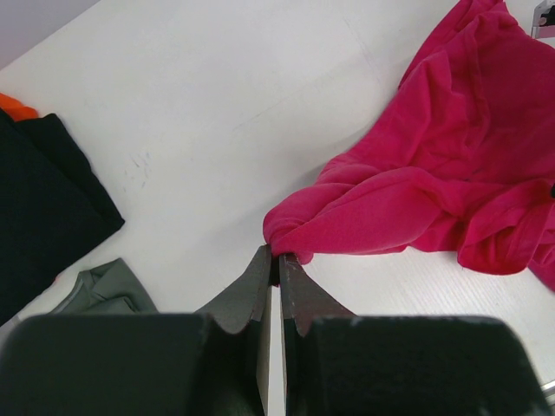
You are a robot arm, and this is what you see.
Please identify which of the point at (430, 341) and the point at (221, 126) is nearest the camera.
the point at (430, 341)
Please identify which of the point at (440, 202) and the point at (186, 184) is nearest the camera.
the point at (440, 202)
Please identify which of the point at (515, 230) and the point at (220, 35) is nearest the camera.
the point at (515, 230)
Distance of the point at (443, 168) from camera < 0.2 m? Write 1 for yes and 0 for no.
0
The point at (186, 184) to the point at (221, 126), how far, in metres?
0.088 m
